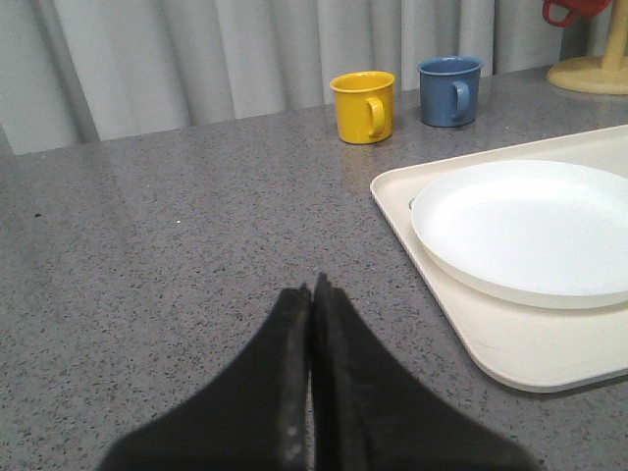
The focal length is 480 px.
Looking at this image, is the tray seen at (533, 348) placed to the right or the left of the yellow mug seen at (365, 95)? Right.
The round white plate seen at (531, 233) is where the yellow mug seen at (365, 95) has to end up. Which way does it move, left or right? Right.
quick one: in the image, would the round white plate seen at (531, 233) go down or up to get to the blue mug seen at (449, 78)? Up.
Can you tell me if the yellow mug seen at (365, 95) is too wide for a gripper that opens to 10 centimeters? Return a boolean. False
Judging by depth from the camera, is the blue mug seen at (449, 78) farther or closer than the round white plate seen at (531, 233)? Farther.
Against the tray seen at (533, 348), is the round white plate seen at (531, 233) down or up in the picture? Up.
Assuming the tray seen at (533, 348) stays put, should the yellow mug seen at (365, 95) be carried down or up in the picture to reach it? Down.
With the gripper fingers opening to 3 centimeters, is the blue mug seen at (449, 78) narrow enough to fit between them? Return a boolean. False
